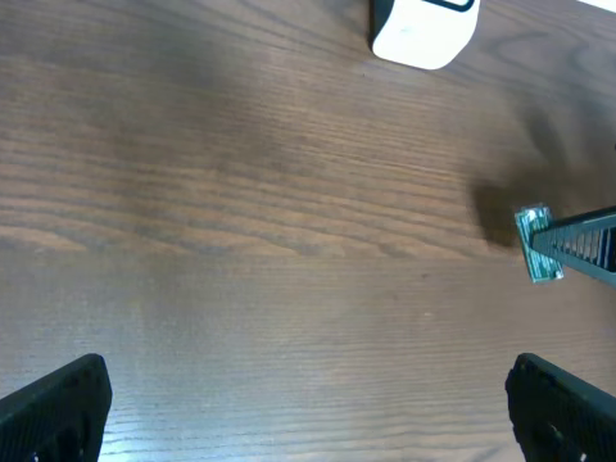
**Question:** Distance from the point at (517, 338) to the point at (207, 180), in inches? Answer in JSON.
**Answer:** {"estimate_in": 13.5}

**Question:** Give an estimate of the distance between the point at (299, 440) and the point at (375, 109). Answer in inches. Answer in JSON.
**Answer:** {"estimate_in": 12.0}

**Question:** What distance separates the point at (517, 338) from the camera, in inches? Answer in JSON.
**Answer:** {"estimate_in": 16.7}

**Question:** Any idea how far the point at (161, 36) is from the point at (131, 208), in inches? Answer in JSON.
**Answer:** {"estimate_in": 5.9}

**Question:** What's the depth to the point at (207, 180), in inches? Answer in JSON.
**Answer:** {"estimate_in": 13.4}

**Question:** So is the point at (585, 181) further from the camera than 8 inches, would you say? Answer in JSON.
**Answer:** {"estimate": true}

**Question:** depth of the point at (375, 109)
Answer in inches. Answer in JSON.
**Answer:** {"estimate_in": 16.1}

**Question:** Depth estimate for the point at (161, 36), please. Answer in inches. Answer in JSON.
**Answer:** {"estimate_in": 13.6}

